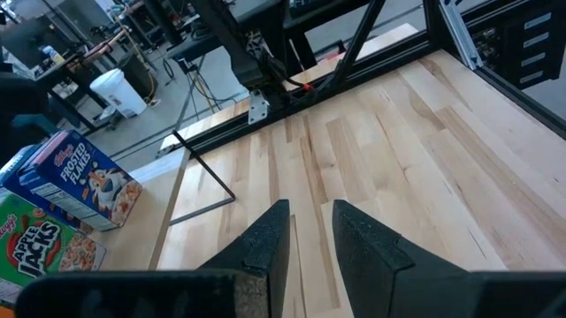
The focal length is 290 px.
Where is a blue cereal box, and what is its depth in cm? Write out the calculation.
Location: (69, 173)
Endpoints: (62, 207), (105, 154)
Size in the image = √((105 − 62)² + (207 − 154)²) = 68 px
Real size ≈ 8.3 cm
Distance = focal length × real size ÷ size in the image = 290 × 8.3 ÷ 68 = 35.4 cm
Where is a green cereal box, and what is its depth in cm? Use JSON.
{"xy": [44, 247], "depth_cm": 29.4}
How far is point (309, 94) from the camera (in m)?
0.643
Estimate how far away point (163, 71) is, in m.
4.930
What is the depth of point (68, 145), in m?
0.342
